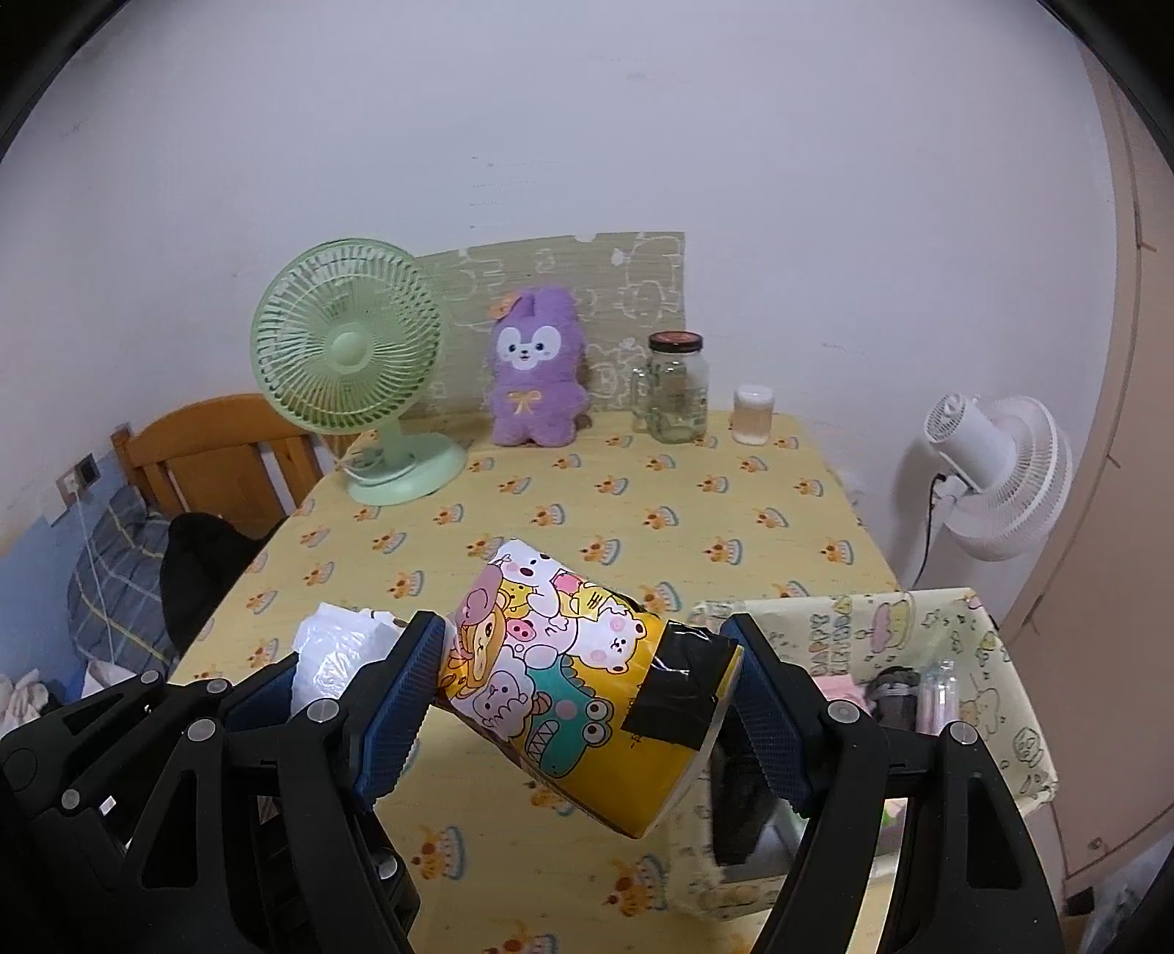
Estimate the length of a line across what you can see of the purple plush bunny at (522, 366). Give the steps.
Actual size ~ 11.7 cm
Endpoints: (492, 366), (577, 366)
Size in pixels = 577 - 492 = 85 px
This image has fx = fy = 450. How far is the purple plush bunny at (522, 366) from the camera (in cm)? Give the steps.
Depth = focal length * actual size / size in pixels = 450 * 11.7 / 85 = 61.9 cm
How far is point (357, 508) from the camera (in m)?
0.54
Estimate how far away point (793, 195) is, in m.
0.49
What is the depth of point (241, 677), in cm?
30.7
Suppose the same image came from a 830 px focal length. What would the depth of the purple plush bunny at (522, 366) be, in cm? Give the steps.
Depth = focal length * actual size / size in pixels = 830 * 11.7 / 85 = 114.2 cm
